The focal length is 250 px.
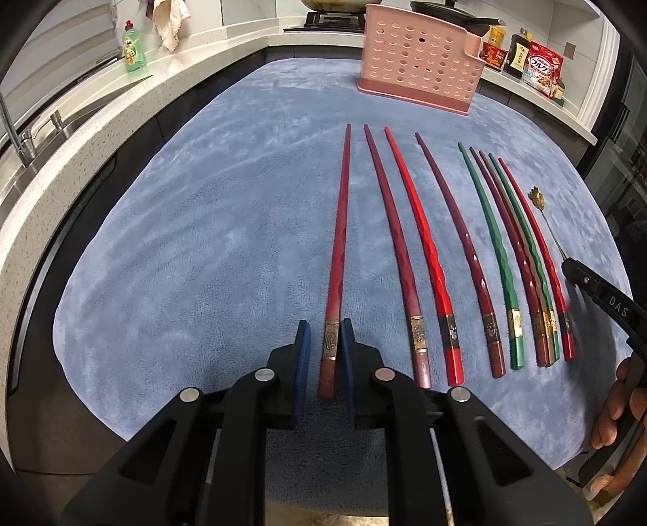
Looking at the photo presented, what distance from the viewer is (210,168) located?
7.50 inches

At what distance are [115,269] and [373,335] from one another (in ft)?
0.601

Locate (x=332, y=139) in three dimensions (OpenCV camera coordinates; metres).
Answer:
(0.007, -0.116, 0.215)

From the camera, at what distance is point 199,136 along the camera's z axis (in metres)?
0.225

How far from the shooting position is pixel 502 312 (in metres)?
0.131

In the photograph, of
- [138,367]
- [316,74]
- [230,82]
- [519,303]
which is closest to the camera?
[138,367]

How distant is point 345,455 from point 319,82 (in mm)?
438

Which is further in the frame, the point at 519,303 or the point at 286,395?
the point at 519,303

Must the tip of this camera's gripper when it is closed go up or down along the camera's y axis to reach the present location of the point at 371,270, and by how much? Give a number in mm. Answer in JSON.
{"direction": "up", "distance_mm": 30}

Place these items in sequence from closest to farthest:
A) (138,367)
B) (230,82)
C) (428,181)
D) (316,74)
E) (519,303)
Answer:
(138,367) → (519,303) → (428,181) → (316,74) → (230,82)

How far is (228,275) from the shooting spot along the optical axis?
138 mm

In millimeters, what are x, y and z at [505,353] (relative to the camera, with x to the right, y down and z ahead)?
(112, 56, 117)

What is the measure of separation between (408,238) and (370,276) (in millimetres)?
40

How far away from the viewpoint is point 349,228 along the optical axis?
159mm

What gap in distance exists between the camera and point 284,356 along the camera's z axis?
0.091m

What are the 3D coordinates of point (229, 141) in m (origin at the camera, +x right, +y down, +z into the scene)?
(-0.095, -0.121, 0.215)

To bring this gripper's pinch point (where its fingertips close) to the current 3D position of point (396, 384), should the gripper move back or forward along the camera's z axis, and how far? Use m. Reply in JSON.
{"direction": "back", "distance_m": 0.060}

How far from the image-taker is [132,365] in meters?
0.104

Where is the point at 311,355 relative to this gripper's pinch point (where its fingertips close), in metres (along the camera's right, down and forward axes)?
(-0.006, 0.012, -0.013)

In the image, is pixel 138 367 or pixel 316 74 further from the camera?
pixel 316 74

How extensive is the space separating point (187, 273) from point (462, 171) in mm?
249

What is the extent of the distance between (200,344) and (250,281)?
46 millimetres

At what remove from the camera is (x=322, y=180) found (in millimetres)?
182

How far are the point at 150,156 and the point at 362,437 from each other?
1.313 feet

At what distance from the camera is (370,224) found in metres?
0.161

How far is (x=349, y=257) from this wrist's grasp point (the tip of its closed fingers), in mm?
44

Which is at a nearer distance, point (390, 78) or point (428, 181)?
point (428, 181)
